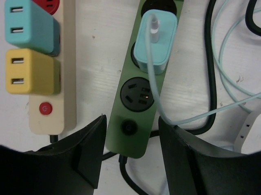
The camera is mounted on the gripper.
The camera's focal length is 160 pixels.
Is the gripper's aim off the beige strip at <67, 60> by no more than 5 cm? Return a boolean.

false

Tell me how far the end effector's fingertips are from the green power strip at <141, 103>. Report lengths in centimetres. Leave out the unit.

2.3

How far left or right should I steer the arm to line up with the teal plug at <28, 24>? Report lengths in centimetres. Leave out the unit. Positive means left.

+8.9

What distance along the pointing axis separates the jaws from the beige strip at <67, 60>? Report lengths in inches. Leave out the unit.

2.9

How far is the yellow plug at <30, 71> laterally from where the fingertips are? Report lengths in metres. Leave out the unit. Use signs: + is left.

+0.087

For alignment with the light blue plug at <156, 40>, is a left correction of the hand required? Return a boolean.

false

